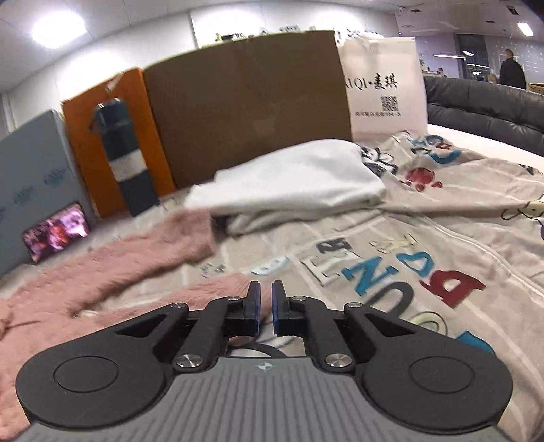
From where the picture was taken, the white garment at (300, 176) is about 13 in away.
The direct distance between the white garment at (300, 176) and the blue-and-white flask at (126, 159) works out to 12 in.
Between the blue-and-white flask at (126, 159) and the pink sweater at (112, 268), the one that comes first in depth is the pink sweater.
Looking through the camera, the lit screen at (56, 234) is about 15 in away.
